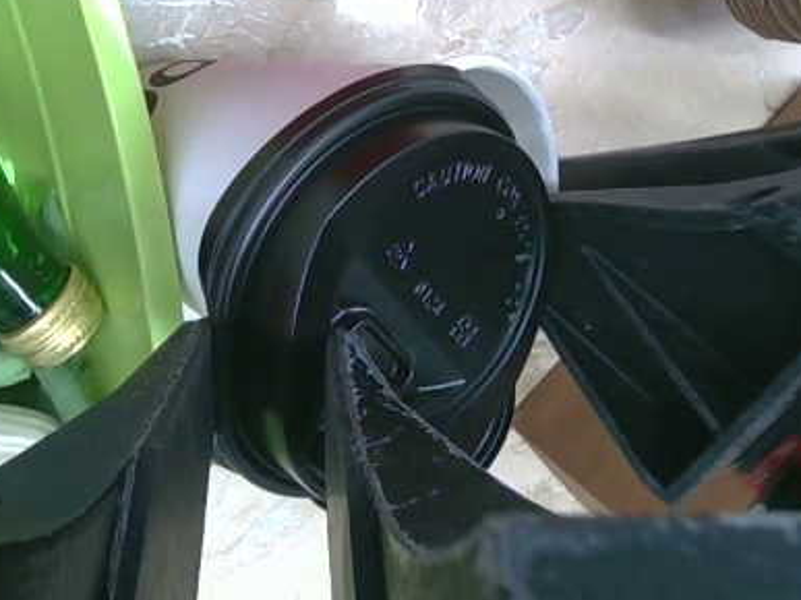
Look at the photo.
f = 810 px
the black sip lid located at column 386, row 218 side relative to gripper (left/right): Right
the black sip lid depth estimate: 14.5 cm
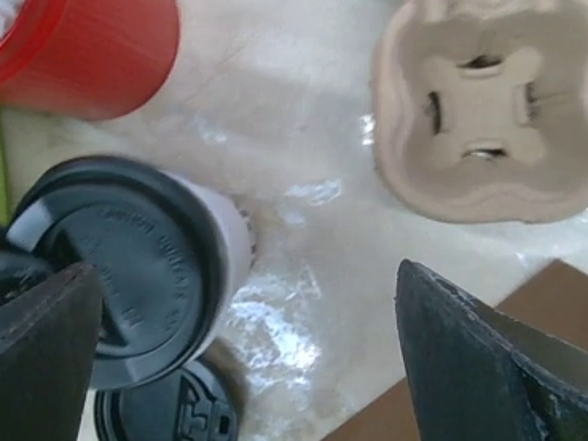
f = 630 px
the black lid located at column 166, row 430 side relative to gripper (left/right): Left
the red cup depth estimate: 27.9 cm
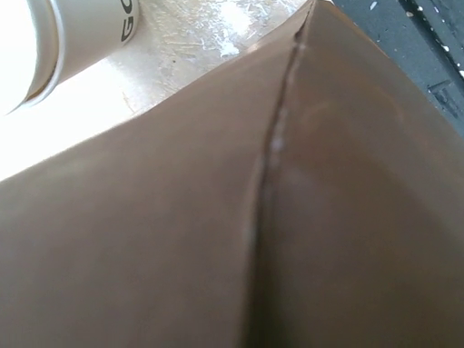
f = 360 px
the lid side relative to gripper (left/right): Left
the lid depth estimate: 14.5 cm
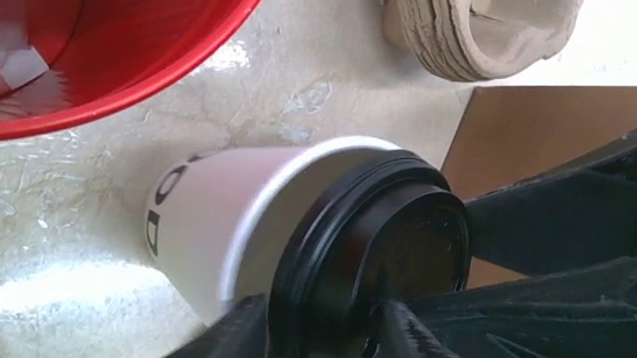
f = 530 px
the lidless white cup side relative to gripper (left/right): Left
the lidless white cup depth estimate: 16.2 cm
